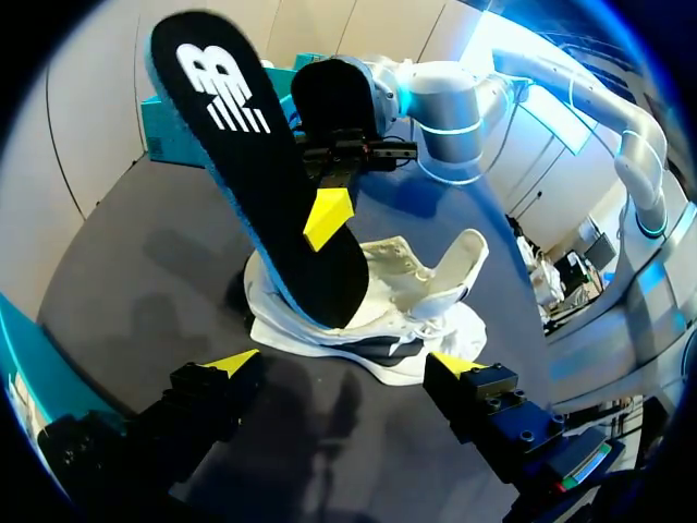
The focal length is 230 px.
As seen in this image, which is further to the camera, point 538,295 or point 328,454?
point 538,295

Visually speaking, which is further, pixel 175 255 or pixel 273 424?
pixel 175 255

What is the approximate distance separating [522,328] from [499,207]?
1.436ft

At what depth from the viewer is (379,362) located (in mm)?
213

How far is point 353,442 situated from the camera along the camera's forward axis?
7.48 inches

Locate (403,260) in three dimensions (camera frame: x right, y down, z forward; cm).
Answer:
(5.1, -0.5, 20.0)

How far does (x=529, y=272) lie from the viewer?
1.907m

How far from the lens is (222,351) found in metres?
0.207

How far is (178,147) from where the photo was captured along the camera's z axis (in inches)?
11.83

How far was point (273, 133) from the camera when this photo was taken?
0.093 metres

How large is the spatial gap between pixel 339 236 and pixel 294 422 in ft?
0.605

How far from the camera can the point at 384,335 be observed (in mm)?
180

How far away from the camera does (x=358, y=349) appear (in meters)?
0.198

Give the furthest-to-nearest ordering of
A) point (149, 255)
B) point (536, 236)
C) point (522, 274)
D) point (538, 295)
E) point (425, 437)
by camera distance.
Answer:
point (536, 236) > point (538, 295) > point (522, 274) > point (149, 255) > point (425, 437)

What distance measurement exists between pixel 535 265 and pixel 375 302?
2.589m

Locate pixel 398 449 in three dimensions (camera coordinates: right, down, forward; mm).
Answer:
(58, 204, 194)

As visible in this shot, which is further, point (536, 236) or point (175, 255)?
point (536, 236)

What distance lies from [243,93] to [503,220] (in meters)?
0.726

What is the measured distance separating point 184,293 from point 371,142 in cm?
25.8

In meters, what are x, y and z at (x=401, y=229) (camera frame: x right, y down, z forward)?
(0.096, -0.065, 0.389)

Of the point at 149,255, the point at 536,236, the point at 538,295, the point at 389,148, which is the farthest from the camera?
the point at 536,236

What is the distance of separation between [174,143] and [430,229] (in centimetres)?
51.8

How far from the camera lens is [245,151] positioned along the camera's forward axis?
0.268 ft
